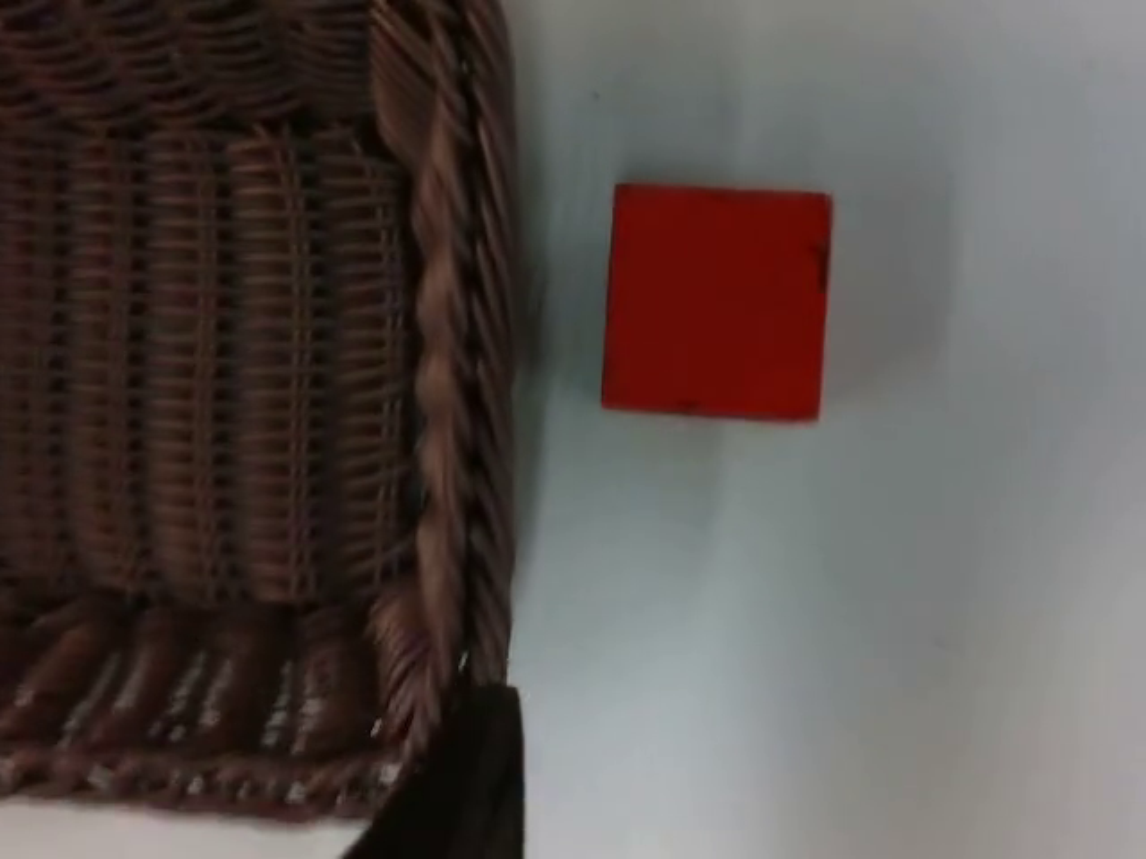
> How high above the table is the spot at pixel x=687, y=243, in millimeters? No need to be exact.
It's 49 millimetres up.
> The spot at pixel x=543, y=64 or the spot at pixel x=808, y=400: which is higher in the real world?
The spot at pixel x=808, y=400 is higher.
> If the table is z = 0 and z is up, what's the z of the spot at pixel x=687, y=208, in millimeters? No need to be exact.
Its height is 48 millimetres.
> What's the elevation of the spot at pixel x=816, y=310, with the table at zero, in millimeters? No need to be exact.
Its height is 49 millimetres.
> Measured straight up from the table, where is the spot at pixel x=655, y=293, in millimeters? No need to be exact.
It's 49 millimetres up.
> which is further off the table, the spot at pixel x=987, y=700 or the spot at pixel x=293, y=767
The spot at pixel x=293, y=767 is higher.
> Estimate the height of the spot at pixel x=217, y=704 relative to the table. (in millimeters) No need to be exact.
It's 41 millimetres up.
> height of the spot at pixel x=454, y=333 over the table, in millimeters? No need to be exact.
Its height is 56 millimetres.
